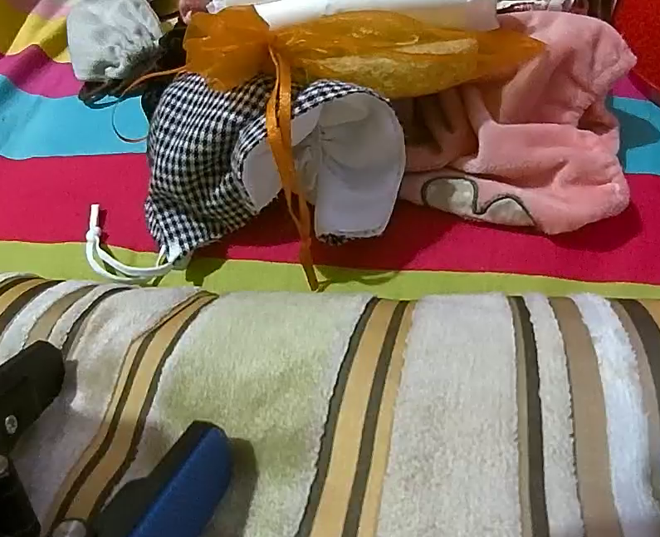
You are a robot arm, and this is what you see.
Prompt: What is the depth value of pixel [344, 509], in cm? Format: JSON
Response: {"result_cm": 10}

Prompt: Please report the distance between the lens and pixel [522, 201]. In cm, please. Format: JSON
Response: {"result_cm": 20}

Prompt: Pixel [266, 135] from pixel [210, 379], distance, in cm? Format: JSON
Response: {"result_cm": 8}

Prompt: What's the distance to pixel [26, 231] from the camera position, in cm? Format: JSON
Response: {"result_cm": 27}

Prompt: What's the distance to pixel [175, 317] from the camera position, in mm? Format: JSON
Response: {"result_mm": 153}

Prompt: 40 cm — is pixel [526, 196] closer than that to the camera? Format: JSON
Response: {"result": true}

